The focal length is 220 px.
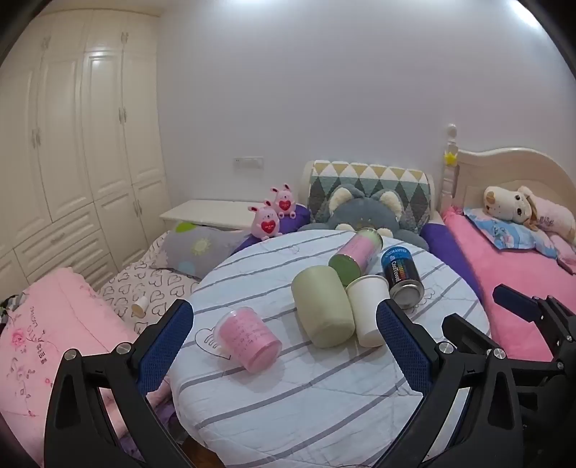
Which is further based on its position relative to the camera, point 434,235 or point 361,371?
point 434,235

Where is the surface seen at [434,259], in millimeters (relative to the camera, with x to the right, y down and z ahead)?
(356, 55, 431)

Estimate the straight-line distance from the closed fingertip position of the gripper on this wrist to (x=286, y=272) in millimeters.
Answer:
306

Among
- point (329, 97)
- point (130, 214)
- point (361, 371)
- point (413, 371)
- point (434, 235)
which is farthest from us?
point (130, 214)

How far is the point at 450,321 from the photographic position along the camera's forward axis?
0.105 m

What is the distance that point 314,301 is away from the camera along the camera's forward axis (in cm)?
27.9

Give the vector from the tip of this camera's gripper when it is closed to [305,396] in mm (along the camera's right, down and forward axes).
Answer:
(27, 150, 77)

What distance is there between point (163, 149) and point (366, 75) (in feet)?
5.714

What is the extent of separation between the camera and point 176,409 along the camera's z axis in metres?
0.204

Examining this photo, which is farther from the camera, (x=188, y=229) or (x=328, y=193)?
(x=188, y=229)

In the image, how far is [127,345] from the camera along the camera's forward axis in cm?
6.4

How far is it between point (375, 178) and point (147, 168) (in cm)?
179.6

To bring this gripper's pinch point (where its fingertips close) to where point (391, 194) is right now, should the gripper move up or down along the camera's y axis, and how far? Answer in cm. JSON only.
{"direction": "up", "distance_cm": 23.5}

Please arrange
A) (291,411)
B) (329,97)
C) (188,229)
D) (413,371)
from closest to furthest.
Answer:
(413,371)
(291,411)
(329,97)
(188,229)

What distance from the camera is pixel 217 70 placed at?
3.992 ft

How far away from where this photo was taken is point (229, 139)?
1.439m

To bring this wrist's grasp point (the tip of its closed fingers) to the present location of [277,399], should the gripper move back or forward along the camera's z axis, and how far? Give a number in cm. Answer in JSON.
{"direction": "forward", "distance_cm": 7.5}

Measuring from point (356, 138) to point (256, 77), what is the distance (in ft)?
2.483

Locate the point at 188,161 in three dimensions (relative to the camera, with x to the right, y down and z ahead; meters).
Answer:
(-0.782, -0.621, 1.660)

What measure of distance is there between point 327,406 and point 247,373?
10.6 cm

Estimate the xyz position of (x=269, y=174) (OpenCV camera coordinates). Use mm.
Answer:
(-90, -413, 1449)

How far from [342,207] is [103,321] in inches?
43.51

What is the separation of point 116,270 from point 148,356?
6.378 feet

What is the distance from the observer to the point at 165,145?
1684 millimetres

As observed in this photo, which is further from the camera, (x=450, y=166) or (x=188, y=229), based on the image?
(x=188, y=229)

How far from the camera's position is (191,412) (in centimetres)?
19.0

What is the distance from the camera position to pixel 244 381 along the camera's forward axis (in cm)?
22.8
